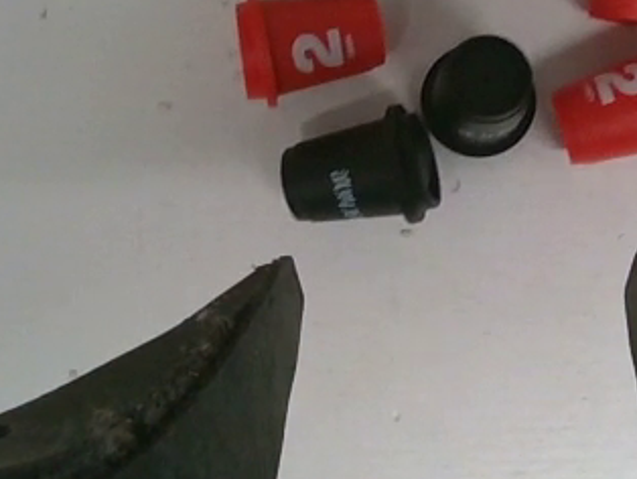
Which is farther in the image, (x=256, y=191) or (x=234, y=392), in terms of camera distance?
(x=256, y=191)

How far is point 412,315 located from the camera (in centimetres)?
26.1

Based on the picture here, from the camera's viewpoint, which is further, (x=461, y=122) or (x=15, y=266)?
(x=15, y=266)

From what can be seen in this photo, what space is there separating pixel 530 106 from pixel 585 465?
117mm

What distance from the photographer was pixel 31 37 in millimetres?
274

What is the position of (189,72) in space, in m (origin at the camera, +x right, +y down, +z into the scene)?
(-0.042, -0.056, 0.267)

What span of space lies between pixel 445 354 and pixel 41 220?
14.1 centimetres

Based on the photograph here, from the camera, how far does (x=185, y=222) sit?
0.885ft

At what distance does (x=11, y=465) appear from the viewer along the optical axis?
6.8 cm

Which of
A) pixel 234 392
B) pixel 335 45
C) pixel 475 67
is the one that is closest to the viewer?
pixel 234 392

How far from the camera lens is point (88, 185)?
27.4 cm

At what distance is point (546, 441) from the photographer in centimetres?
25.7

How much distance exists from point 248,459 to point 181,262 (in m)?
0.160

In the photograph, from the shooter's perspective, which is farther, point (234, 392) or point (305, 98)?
point (305, 98)

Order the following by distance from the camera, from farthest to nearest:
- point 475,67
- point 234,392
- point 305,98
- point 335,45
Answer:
point 305,98 → point 335,45 → point 475,67 → point 234,392

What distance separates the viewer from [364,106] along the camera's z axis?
25.9cm

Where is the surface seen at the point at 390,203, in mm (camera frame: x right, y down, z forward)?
(22, -11, 234)

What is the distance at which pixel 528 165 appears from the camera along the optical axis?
25.3 cm

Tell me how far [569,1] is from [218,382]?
0.652ft

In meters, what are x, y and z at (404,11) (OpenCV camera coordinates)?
(0.028, -0.075, 0.256)

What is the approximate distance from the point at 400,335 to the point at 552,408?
2.14 inches

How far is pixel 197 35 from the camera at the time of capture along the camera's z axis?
0.266 meters

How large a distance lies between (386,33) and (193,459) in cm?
19.2
